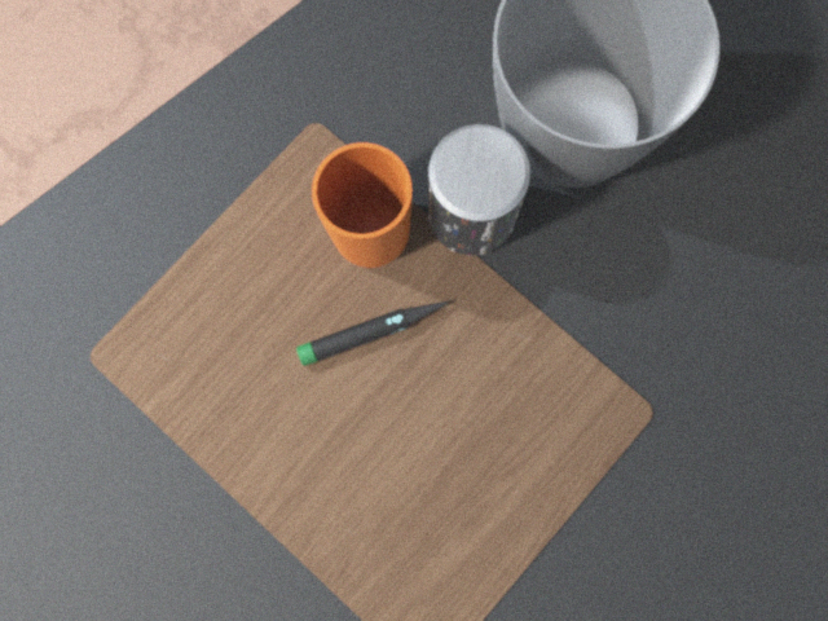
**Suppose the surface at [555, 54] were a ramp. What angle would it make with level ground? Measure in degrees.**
78 deg.

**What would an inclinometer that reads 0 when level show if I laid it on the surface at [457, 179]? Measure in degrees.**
0 deg.

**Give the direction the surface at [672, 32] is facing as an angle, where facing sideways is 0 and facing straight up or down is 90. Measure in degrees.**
7 deg.

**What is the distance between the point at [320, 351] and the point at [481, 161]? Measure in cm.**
20 centimeters.

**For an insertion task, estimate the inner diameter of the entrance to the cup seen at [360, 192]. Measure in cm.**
7 centimeters.

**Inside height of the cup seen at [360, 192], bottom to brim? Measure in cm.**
10 centimeters.

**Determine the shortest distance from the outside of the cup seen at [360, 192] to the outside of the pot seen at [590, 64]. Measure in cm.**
9 centimeters.

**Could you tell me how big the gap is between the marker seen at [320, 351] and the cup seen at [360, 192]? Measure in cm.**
4 centimeters.

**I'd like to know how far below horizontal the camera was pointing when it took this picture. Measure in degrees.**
80 deg.

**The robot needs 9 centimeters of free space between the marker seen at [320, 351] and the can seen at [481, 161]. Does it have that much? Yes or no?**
No.

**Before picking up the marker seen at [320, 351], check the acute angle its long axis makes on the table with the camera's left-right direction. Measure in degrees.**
20 deg.

